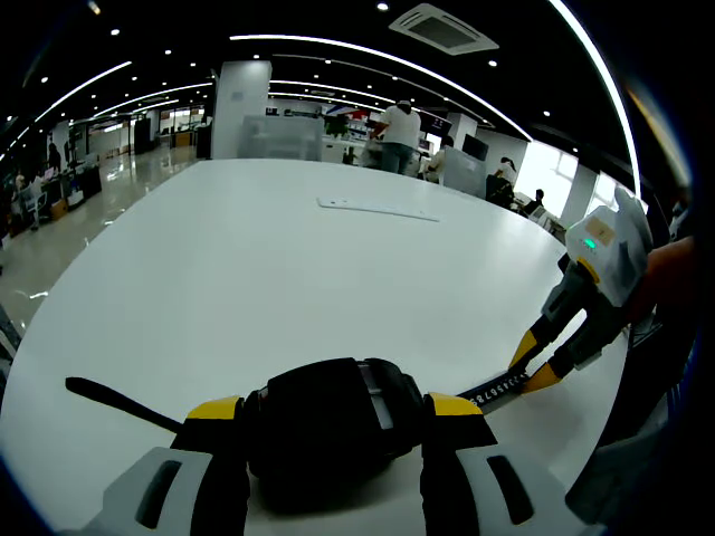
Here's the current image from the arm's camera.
How far does the spot at (245, 130) lie from the point of view of this shot? In inches, please. -> Estimated at 43.1 inches.
Say how much deeper the spot at (339, 159) sits than the spot at (234, 350). In inches, please. -> 121.5 inches, approximately.
Who is nearer to the camera, the spot at (190, 392) or the spot at (411, 123)? -> The spot at (190, 392) is closer to the camera.
